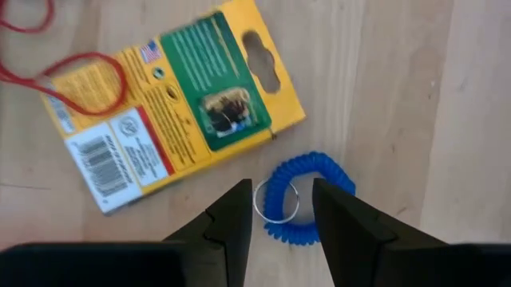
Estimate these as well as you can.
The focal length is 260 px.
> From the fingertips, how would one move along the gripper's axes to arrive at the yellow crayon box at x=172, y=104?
Left by 0.052 metres, then up by 0.030 metres, then forward by 0.029 metres
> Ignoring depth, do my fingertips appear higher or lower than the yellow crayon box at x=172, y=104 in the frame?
Lower
